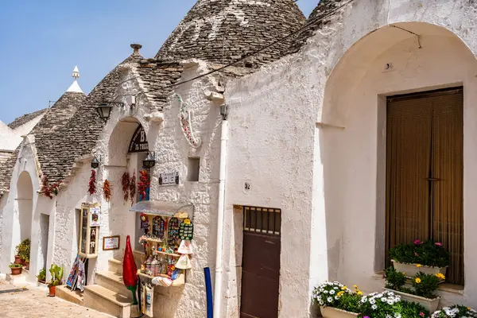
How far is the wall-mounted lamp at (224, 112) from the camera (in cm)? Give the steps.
Opposite edges: (224, 103), (223, 120)
Actual span ≈ 27.7 cm
Apparent span = √((224 − 223)² + (120 − 103)²) = 17 px
Focal length ≈ 480 px
Distance = focal length × actual span / apparent span = 480 × 27.7 / 17 = 782.1 cm
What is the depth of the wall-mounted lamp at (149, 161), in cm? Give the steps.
Opposite edges: (148, 150), (148, 169)
Actual span ≈ 37.8 cm
Apparent span = 169 − 150 = 19 px
Distance = focal length × actual span / apparent span = 480 × 37.8 / 19 = 954.9 cm
